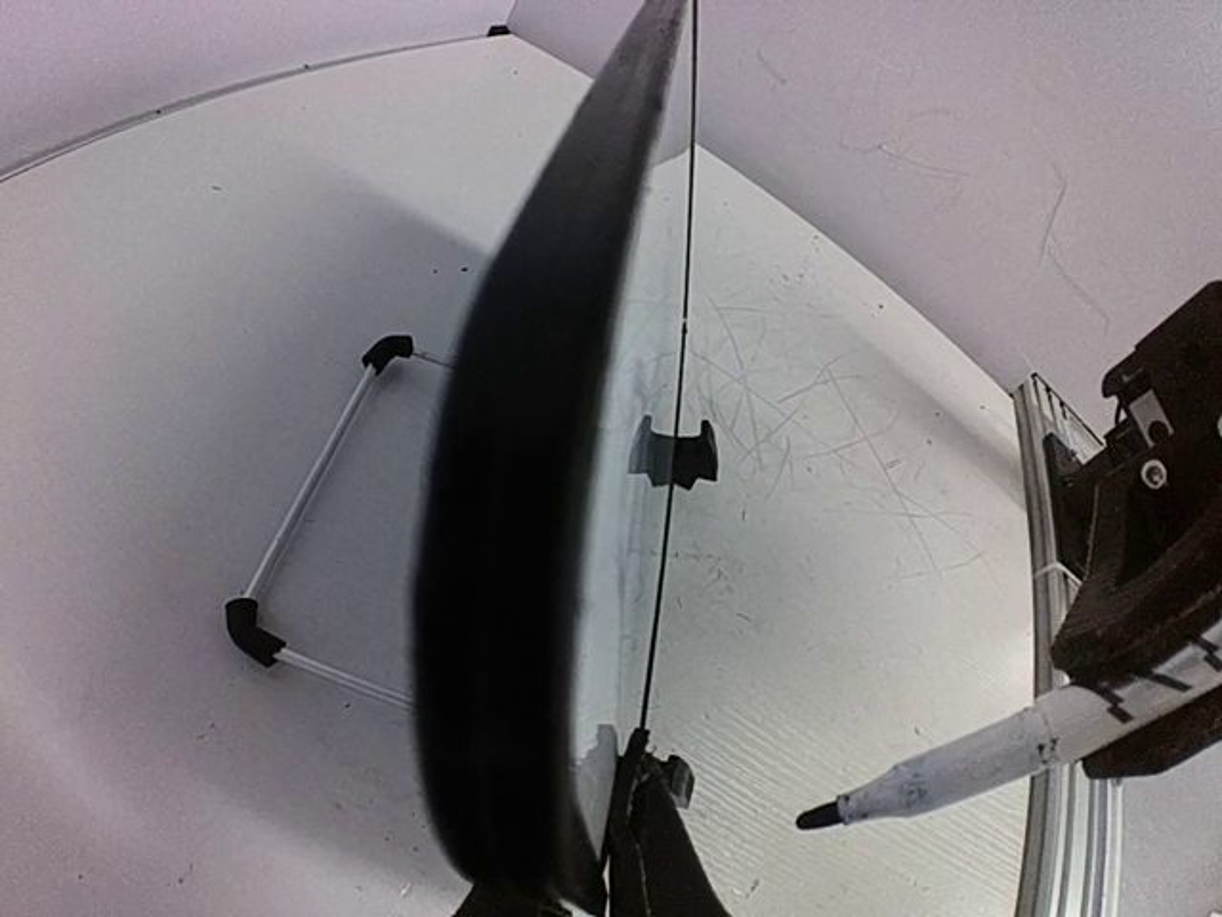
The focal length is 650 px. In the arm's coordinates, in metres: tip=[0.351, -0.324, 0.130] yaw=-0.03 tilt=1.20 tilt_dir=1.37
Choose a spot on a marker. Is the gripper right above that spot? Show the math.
Marker: pixel (1072, 721)
Spot straight below the gripper: (441, 842)
Error right in the image ≈ 0.040 m
Error up in the image ≈ -0.009 m (as if seen from straight overhead; perspective puts the point's pixel above the landing spot)
Image right, in the arm's axes = (cos(yaw), sin(yaw)) = (cos(-0.03), sin(-0.03)) = (1.000, -0.030)
Image up, in the arm's axes = (-sin(yaw), cos(yaw)) = (0.030, 1.000)
Move = error right * image right + error up * image up = 0.040 * (1.000, -0.030) + (-0.009) * (0.030, 1.000) = (0.040, -0.010) m
New position = tip + move = (0.351, -0.324) + (0.040, -0.010) = (0.391, -0.334) m
Length of the move = sqrt(0.040^2 + (-0.010)^2) = 0.041 m
Lined up (within 0.02 m)? 0.041 >= 0.02, so no
